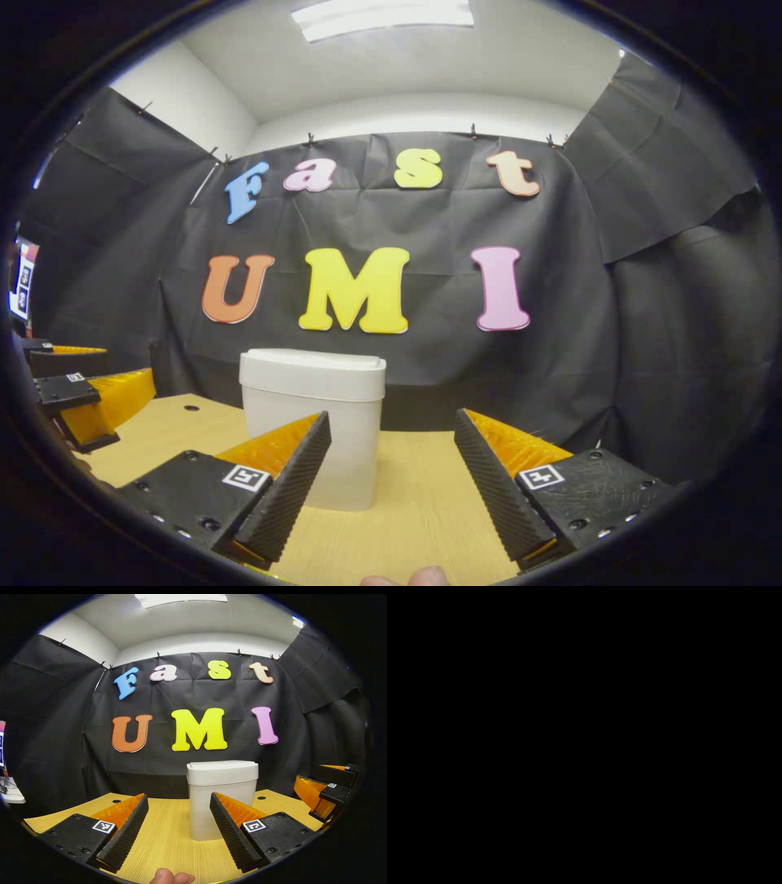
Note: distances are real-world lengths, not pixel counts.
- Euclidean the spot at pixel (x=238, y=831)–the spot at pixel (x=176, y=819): 472 mm
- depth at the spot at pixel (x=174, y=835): 303 mm
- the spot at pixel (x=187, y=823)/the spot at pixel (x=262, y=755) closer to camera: the spot at pixel (x=187, y=823)
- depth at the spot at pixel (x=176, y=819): 422 mm
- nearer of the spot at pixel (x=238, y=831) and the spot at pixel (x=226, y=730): the spot at pixel (x=238, y=831)
